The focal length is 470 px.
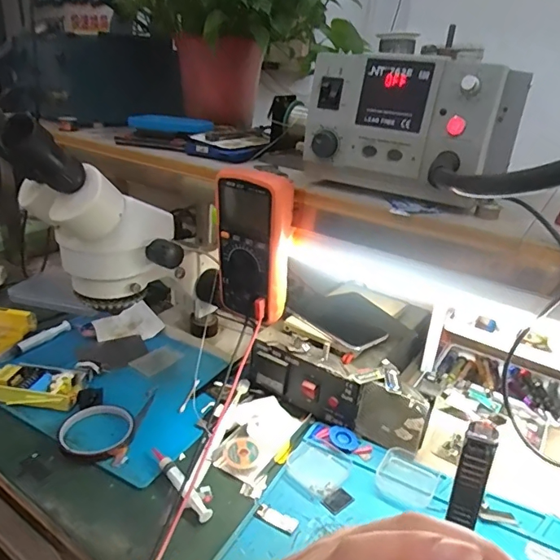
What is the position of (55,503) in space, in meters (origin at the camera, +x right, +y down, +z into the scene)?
(-0.230, 0.229, 0.483)

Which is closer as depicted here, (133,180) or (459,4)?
(133,180)

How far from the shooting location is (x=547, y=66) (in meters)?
1.113

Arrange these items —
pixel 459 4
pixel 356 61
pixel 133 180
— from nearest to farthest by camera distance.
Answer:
pixel 356 61
pixel 133 180
pixel 459 4

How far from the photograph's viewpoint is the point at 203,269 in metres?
0.684

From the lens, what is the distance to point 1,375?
2.026 feet

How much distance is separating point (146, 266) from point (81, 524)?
0.282 m

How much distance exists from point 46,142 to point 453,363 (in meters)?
0.639

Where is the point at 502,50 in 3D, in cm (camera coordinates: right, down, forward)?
(54.3, -55.9, 116.4)

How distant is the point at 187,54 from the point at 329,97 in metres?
0.361

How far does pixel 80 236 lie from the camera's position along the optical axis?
0.518m

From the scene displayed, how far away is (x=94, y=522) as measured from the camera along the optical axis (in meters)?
0.468

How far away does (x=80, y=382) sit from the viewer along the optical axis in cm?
64.7

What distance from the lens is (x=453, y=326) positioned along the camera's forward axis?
0.716 meters

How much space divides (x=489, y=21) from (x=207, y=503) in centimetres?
124.4

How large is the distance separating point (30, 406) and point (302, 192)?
433mm

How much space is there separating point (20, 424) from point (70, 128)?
481 millimetres

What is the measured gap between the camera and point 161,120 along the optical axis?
733 millimetres

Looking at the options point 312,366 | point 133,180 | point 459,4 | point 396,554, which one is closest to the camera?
point 396,554

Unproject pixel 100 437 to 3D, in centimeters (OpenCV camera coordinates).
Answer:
(-21.7, 19.0, 57.2)

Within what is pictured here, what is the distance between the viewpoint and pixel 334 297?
0.740 m

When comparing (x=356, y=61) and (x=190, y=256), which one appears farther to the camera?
(x=190, y=256)
